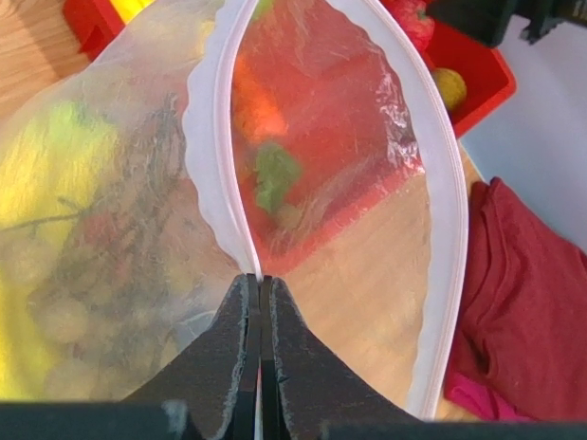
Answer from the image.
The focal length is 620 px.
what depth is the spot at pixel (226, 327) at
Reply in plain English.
The spot at pixel (226, 327) sits 10.9 centimetres from the camera.
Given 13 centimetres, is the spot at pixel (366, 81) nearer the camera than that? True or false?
False
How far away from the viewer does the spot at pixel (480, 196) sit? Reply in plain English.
The camera sees the spot at pixel (480, 196) at a depth of 72.6 centimetres.
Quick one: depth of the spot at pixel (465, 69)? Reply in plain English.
From where the picture was taken, the spot at pixel (465, 69) is about 71.0 centimetres away.
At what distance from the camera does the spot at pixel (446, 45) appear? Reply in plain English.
The depth of the spot at pixel (446, 45) is 72.5 centimetres.
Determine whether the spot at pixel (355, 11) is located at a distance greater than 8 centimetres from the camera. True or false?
True
